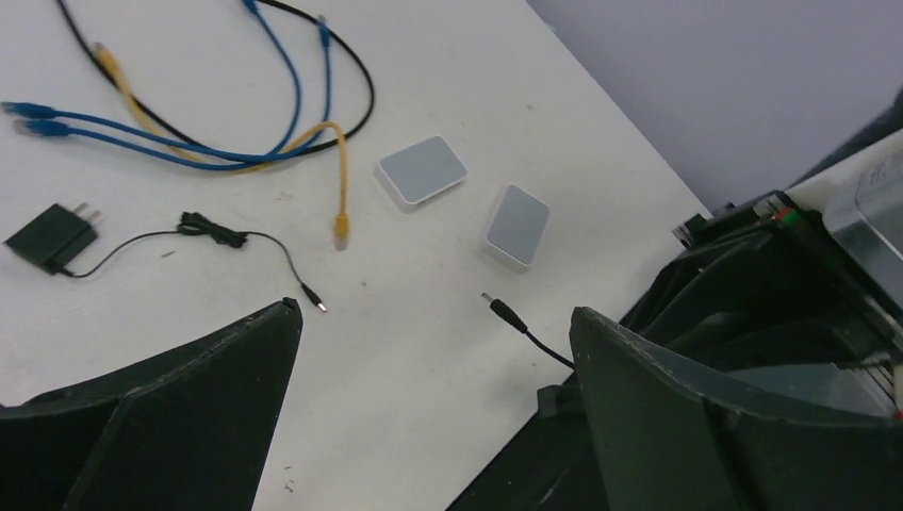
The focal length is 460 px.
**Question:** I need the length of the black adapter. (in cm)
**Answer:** about 6.8 cm

